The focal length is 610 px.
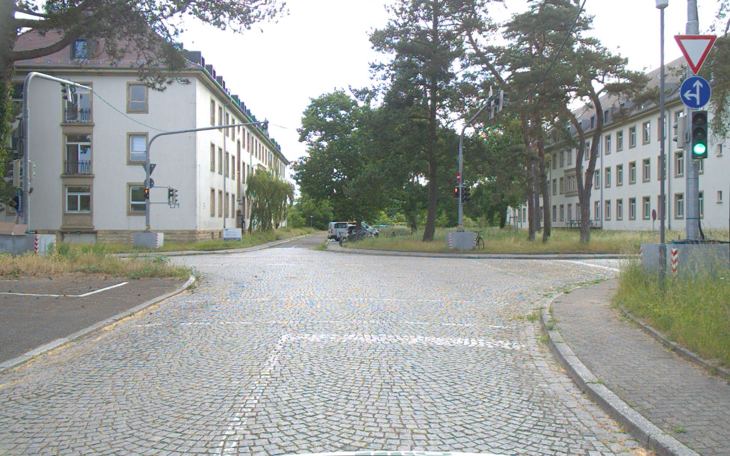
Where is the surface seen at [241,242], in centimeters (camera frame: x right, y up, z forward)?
(-921, -120, 4355)

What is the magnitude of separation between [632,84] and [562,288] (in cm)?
1886

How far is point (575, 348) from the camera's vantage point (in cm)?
744

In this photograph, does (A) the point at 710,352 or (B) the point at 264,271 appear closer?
(A) the point at 710,352

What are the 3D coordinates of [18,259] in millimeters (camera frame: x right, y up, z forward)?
(-10323, -984, 17989)

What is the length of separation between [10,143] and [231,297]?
994cm

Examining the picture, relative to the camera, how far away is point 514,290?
576 inches

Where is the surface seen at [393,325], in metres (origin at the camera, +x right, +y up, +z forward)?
(0.35, -1.45, 9.29)

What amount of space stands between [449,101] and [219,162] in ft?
75.2

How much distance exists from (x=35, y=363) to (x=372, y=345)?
3.99 m

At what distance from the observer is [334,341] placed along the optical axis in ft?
26.0

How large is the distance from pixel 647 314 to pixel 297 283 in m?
8.72

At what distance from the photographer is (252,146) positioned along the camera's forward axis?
232ft

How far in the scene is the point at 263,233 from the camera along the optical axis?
59316 mm

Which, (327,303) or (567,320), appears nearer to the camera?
(567,320)

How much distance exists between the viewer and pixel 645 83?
31054 mm

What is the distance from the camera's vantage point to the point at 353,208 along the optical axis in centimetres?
5466

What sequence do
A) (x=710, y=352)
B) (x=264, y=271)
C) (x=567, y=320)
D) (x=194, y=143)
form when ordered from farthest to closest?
(x=194, y=143) → (x=264, y=271) → (x=567, y=320) → (x=710, y=352)

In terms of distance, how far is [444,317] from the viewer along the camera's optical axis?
1029 centimetres

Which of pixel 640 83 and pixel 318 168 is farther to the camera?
pixel 318 168

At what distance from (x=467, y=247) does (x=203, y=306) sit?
76.4 ft

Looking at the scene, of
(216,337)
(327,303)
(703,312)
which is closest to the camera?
(703,312)

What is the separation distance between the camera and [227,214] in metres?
56.0
